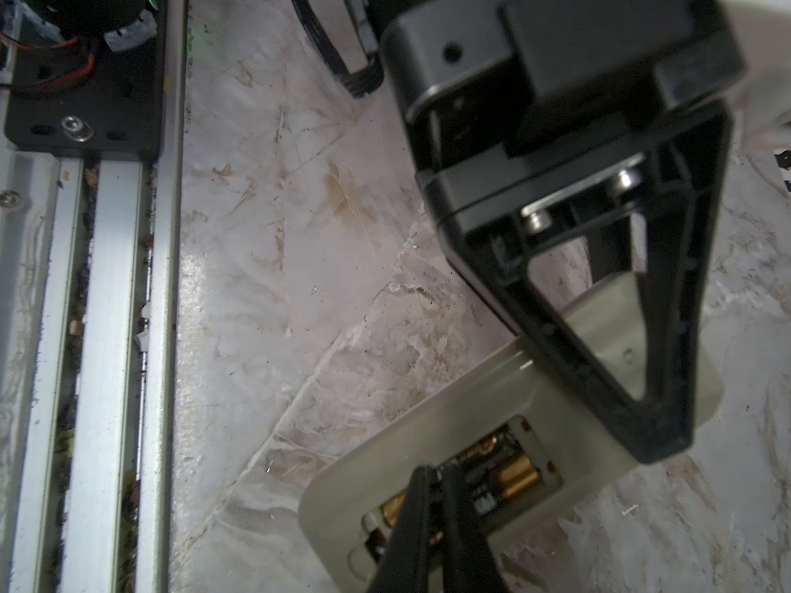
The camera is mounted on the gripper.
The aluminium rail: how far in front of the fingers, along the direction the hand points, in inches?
4.3 inches.
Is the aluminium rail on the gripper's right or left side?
Left.
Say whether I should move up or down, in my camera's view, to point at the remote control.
Up.
